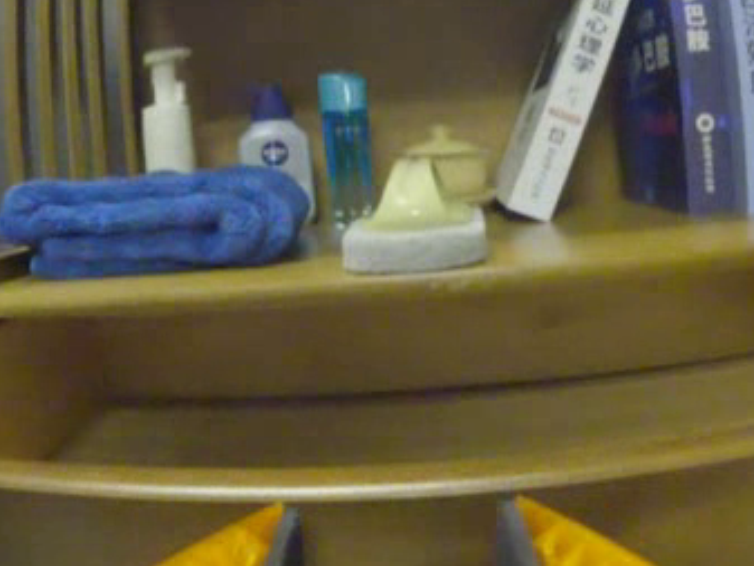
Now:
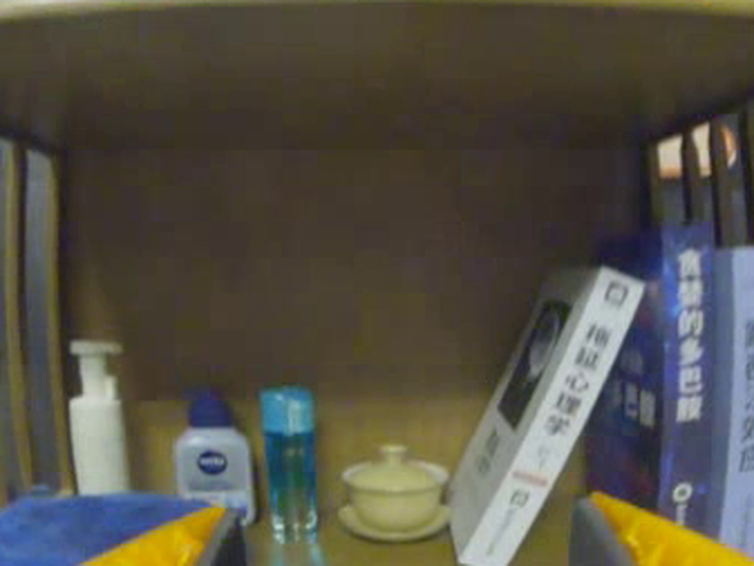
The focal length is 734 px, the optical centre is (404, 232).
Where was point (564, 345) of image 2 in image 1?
[581, 0]
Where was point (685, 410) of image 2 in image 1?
[695, 42]
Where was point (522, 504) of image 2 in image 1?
[560, 141]
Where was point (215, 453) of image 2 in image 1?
[277, 143]
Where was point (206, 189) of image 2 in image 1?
out of view
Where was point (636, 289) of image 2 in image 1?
out of view
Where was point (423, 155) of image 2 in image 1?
out of view
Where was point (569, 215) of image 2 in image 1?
out of view
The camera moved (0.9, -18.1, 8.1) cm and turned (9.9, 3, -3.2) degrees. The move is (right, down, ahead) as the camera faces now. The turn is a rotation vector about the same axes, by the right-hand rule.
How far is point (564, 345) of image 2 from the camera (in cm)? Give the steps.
In image 1: (581, 0)
Lens distortion: too large to triangulate
Depth by eye: about 46.1 cm
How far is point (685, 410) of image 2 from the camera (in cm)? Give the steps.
In image 1: (695, 42)
Lens distortion: too large to triangulate
Depth by eye: about 41.7 cm
